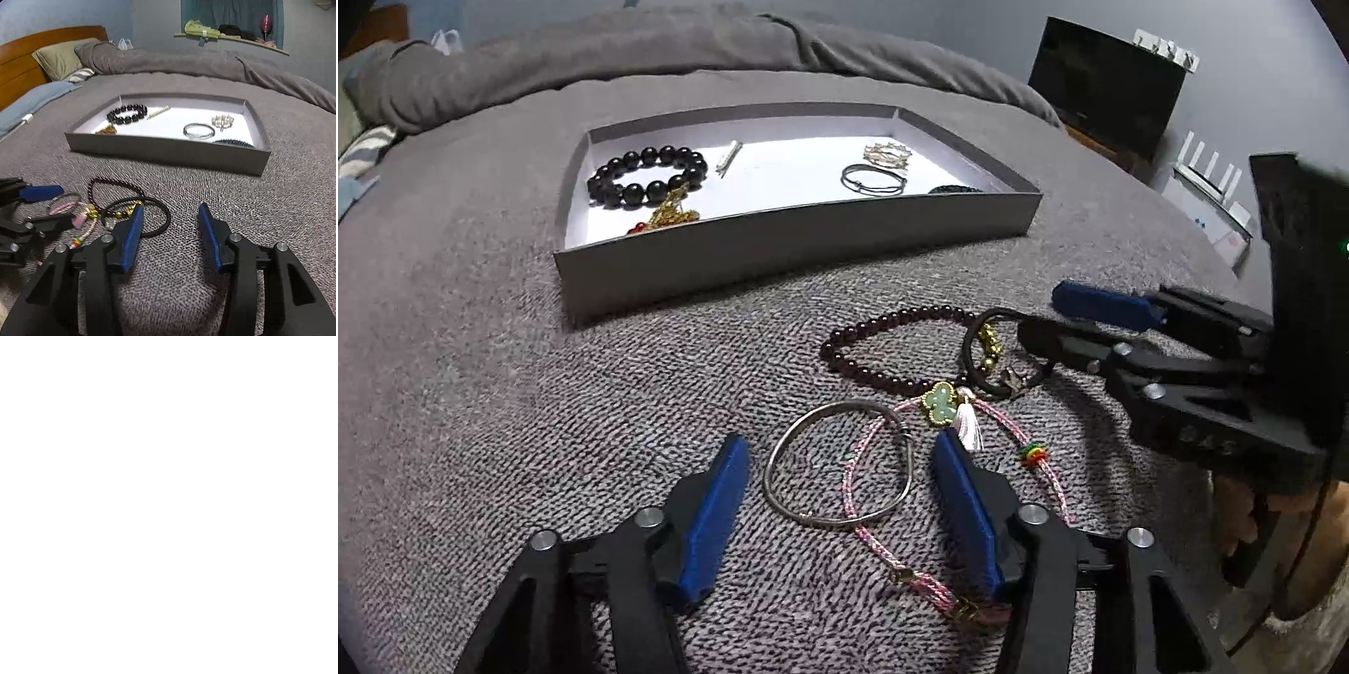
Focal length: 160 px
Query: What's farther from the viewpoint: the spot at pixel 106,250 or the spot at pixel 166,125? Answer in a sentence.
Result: The spot at pixel 166,125 is farther.
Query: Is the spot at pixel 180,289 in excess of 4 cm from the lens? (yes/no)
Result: Yes.
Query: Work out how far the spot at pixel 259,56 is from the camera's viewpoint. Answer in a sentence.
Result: The depth is 149.3 cm.
